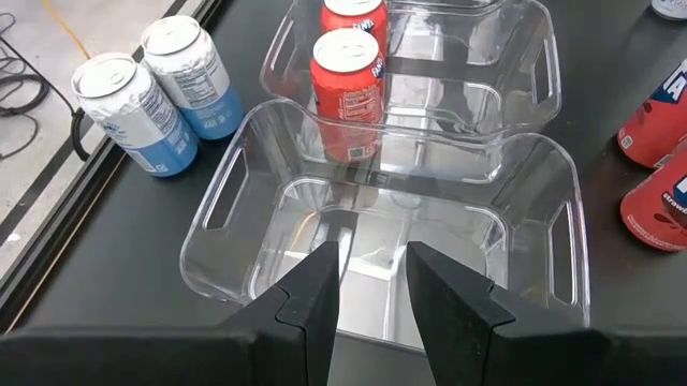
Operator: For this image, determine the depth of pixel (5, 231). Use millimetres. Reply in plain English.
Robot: Pixel (5, 231) lies at roughly 1339 millimetres from the camera.
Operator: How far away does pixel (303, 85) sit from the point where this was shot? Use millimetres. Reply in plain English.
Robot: The range from the camera to pixel (303, 85) is 395 millimetres.
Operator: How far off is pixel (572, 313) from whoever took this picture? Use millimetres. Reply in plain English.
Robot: Pixel (572, 313) lies at roughly 208 millimetres from the camera.
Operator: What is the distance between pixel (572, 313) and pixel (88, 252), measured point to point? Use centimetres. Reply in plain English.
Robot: Measured point to point, pixel (572, 313) and pixel (88, 252) are 42.9 centimetres apart.
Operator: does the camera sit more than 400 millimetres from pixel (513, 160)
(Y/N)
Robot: N
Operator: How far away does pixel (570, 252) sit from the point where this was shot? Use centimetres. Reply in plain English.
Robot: From where the picture was taken, pixel (570, 252) is about 22.6 centimetres away.
